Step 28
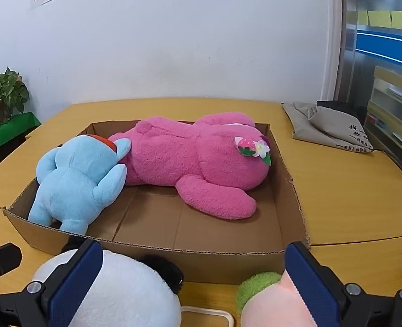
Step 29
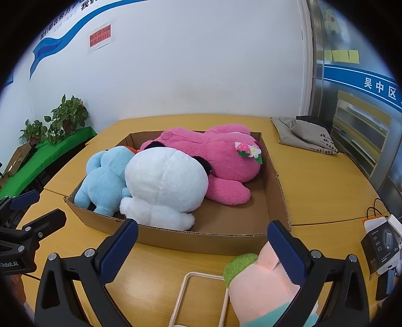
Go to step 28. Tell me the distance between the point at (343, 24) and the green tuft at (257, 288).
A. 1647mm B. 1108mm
B. 1108mm
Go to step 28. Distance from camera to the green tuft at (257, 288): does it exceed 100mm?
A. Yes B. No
A. Yes
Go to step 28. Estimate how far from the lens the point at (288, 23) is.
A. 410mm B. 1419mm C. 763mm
C. 763mm
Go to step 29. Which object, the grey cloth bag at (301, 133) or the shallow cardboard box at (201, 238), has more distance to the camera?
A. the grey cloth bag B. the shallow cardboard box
A. the grey cloth bag
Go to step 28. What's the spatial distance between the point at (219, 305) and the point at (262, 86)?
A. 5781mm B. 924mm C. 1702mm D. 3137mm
B. 924mm
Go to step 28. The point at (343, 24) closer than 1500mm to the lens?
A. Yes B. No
A. Yes
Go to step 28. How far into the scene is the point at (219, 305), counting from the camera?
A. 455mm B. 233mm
B. 233mm
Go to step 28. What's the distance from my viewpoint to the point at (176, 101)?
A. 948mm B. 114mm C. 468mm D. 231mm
A. 948mm
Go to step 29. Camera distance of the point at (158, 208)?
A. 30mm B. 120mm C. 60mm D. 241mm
D. 241mm
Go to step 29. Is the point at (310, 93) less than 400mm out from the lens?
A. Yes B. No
B. No
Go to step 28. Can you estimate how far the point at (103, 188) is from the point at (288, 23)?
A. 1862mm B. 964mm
B. 964mm
